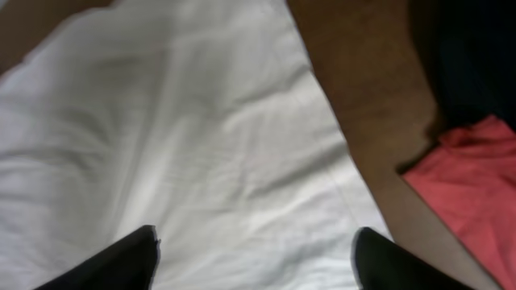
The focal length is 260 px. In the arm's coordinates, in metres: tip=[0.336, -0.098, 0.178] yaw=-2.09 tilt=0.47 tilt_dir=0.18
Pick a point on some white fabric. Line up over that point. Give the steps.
White fabric: pixel (169, 128)
Where the gripper would land: (312, 165)
Offset right in the image ≈ -0.175 m
Offset up in the image ≈ 0.037 m
Image right, in the arm's axes = (cos(yaw), sin(yaw)) = (cos(-2.09), sin(-2.09)) = (-0.496, -0.868)
Image up, in the arm's axes = (-sin(yaw), cos(yaw)) = (0.868, -0.496)
Move = offset right × image right + offset up × image up = -0.175 × (-0.496, -0.868) + 0.037 × (0.868, -0.496) = (0.119, 0.134) m
New position = tip + move = (0.336, -0.098) + (0.119, 0.134) = (0.455, 0.036) m
Distance to move = √(0.119² + 0.134²) = 0.179 m
Already lined up (within 0.02 m)? 0.179 ≥ 0.02, so no
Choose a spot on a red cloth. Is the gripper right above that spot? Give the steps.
Red cloth: pixel (463, 177)
Where the gripper would land: (312, 165)
Offset right in the image ≈ 0.129 m
Offset up in the image ≈ -0.001 m
Image right, in the arm's axes = (cos(yaw), sin(yaw)) = (cos(-2.09), sin(-2.09)) = (-0.496, -0.868)
Image up, in the arm's axes = (-sin(yaw), cos(yaw)) = (0.868, -0.496)
Move = offset right × image right + offset up × image up = 0.129 × (-0.496, -0.868) + (-0.001) × (0.868, -0.496) = (-0.065, -0.111) m
New position = tip + move = (0.336, -0.098) + (-0.065, -0.111) = (0.271, -0.209) m
Distance to move = √((-0.065)² + (-0.111)²) = 0.129 m
Lined up (within 0.02 m)? 0.129 ≥ 0.02, so no
